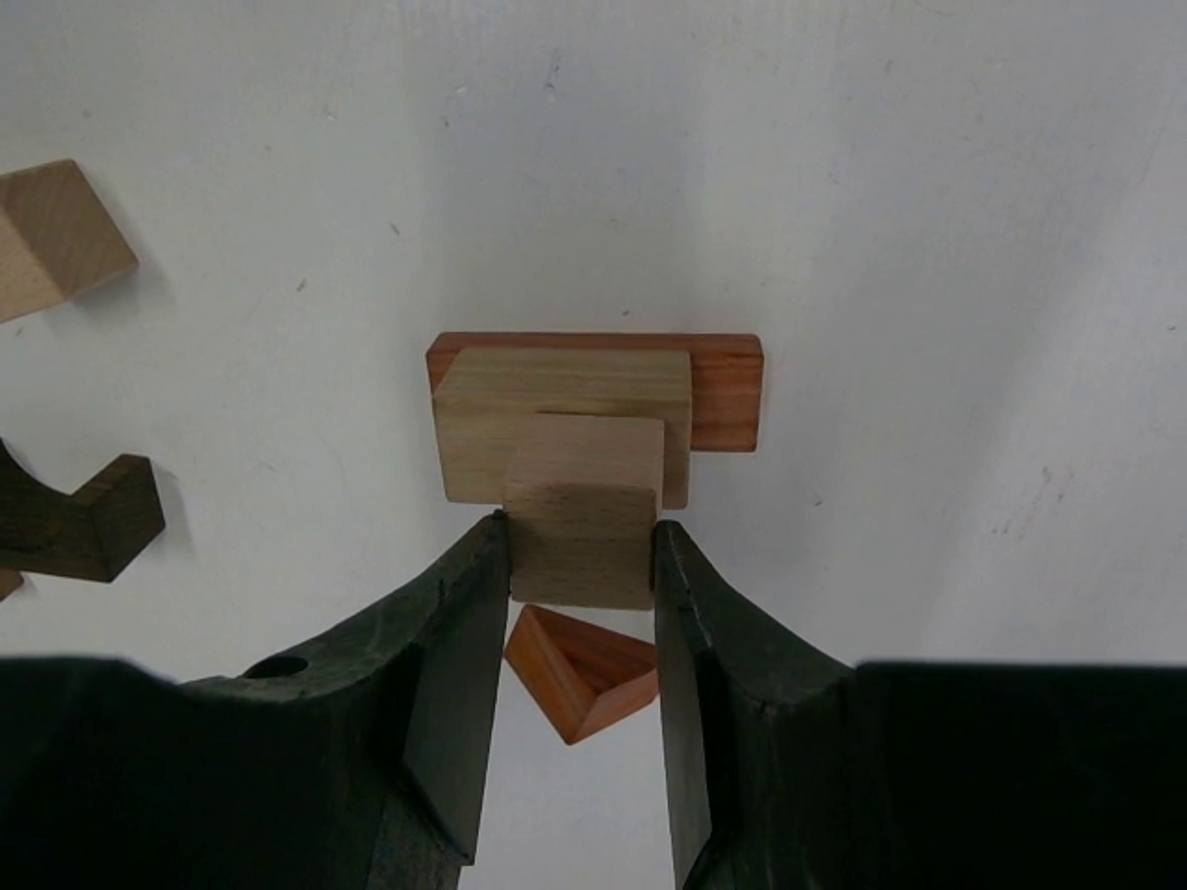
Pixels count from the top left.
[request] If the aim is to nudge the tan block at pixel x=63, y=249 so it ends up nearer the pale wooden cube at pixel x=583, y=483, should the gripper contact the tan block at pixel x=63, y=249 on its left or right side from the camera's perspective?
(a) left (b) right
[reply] (a) left
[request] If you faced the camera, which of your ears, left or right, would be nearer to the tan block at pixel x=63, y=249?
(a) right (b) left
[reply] (a) right
